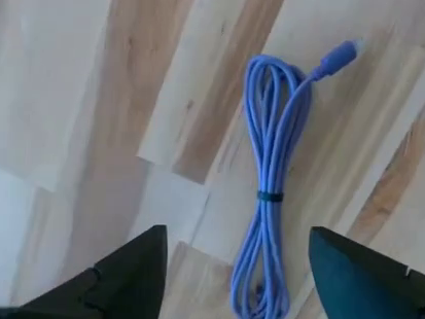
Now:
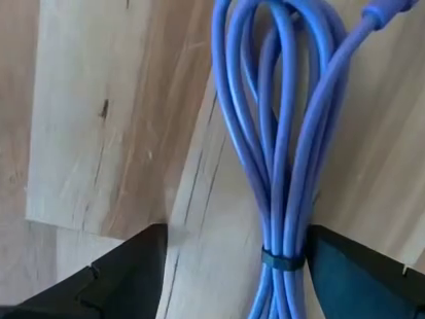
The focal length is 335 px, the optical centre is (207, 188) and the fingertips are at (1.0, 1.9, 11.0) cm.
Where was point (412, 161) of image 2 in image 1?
[346, 160]
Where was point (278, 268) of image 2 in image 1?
[264, 199]
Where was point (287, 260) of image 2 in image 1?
[269, 195]
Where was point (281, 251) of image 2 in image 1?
[266, 189]
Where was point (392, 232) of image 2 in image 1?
[334, 204]
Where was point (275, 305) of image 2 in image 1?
[258, 227]
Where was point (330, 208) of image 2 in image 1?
[297, 181]
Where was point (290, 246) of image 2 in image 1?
[271, 186]
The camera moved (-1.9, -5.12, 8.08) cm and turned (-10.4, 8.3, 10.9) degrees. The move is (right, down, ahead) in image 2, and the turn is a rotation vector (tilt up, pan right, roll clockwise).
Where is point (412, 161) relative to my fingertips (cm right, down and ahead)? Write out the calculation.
Same point in image 1: (346, 160)
Lens distortion: small
With the camera's turn undone = (346, 160) rotated by (10.4, -8.3, -10.9) degrees = (283, 79)
Shift in x = 283 - 412 = -129 px
Pixels from centre = 283 - 207 = 76 px
Depth = (focal length × move right - pixels from centre × move ahead) / shift = (335 × (-1.9) - 76 × 8.08) / (-129) = (-636.5 - 614.08) / (-129) = -1250.58 / (-129) = 9.7 cm
Right of the camera = (x - centre x) × depth / focal length = (412 - 207) × 9.7 / 335 = 5.9 cm
Down from the camera = (y - centre y) × depth / focal length = (161 - 188) × 9.7 / 335 = -0.8 cm
Offset = (right, down, depth) - fingertips = (5.9, -0.8, 9.7) - (1.0, 1.9, 11.0) = (4.9, -2.7, -1.3) cm
Between the fingers? no
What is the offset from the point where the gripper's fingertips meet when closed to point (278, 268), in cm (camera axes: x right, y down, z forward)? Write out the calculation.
Same point in image 1: (264, 199)
Lens distortion: small
With the camera's turn undone = (264, 199) rotated by (10.4, -8.3, -10.9) degrees = (211, 132)
Shift in y = 132 - 268 = -136 px
Pixels from centre = 132 - 188 = -56 px
Depth = (focal length × move down - pixels from centre × move ahead) / shift = (335 × (-5.12) - (-56) × 8.08) / (-136) = (-1715.2 - (-452.48)) / (-136) = -1262.72 / (-136) = 9.3 cm
Right of the camera = (x - centre x) × depth / focal length = (278 - 207) × 9.3 / 335 = 2.0 cm
Down from the camera = (y - centre y) × depth / focal length = (268 - 188) × 9.3 / 335 = 2.2 cm
Offset = (right, down, depth) - fingertips = (2.0, 2.2, 9.3) - (1.0, 1.9, 11.0) = (1.0, 0.3, -1.7) cm
Between the fingers? yes
